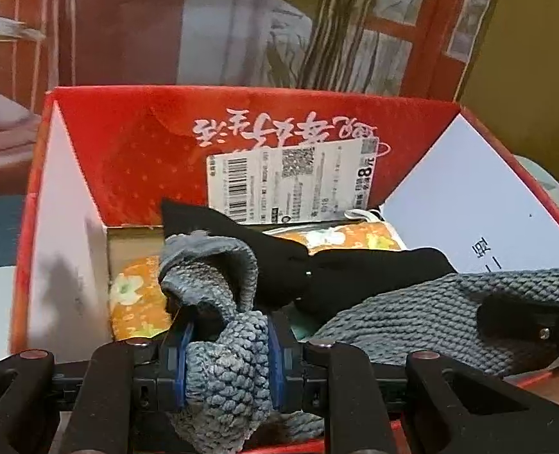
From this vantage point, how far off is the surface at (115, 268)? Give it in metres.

0.304

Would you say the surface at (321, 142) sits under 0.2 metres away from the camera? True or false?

false

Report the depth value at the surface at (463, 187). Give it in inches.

12.9

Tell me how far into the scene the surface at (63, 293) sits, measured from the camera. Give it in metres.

0.189

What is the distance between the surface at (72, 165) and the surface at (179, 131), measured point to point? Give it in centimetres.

6.8

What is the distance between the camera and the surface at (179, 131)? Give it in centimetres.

28.5

